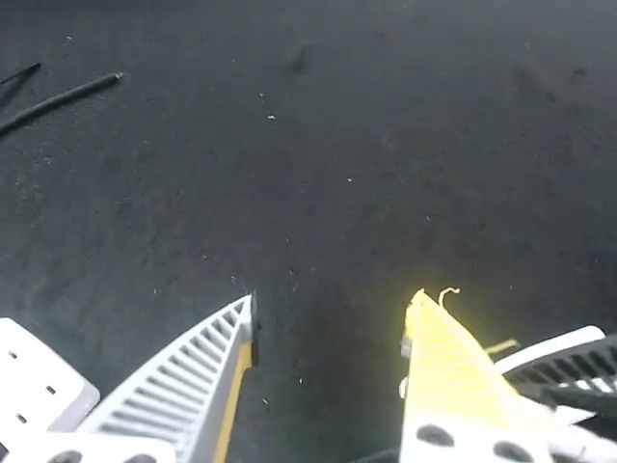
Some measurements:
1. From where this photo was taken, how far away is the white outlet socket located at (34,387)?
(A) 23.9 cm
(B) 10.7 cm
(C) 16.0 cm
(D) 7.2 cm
C
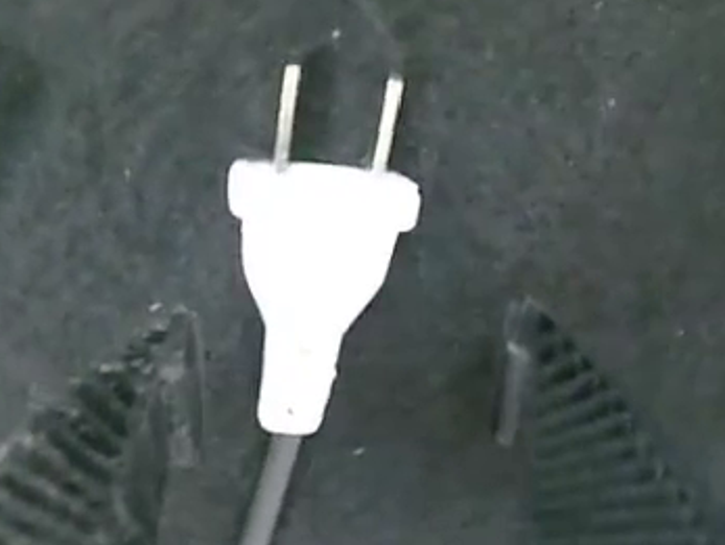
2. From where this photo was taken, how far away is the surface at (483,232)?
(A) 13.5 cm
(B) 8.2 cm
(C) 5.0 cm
A
